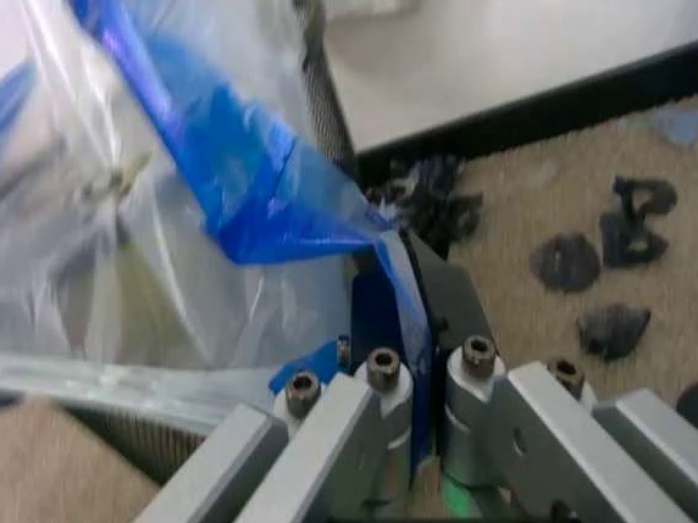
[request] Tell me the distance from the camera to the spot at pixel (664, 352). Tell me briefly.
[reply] About 30.2 centimeters from the camera.
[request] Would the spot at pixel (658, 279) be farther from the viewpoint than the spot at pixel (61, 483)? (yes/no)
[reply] No
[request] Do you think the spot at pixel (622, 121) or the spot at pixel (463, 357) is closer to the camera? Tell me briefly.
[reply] The spot at pixel (463, 357) is nearer the lens.
